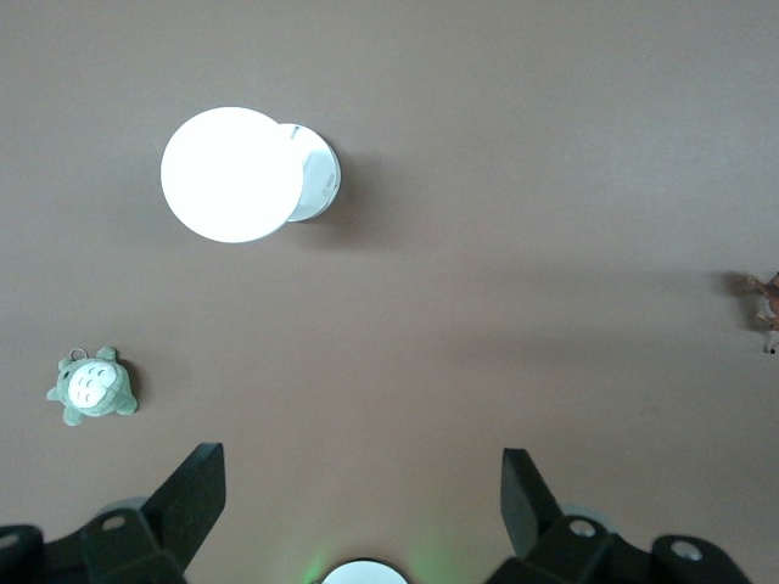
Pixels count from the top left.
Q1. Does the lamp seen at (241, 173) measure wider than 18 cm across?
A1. Nope.

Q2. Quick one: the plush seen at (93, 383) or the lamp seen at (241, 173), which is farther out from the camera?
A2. plush

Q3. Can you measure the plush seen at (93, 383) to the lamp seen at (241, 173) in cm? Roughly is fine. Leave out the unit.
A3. 41

